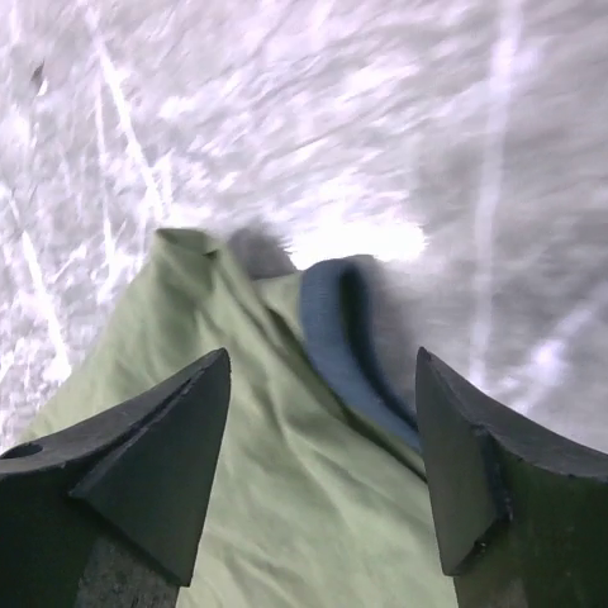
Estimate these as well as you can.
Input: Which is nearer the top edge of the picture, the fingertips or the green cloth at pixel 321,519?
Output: the fingertips
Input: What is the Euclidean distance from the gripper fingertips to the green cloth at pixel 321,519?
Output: 109 mm
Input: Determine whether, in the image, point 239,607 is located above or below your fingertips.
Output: below
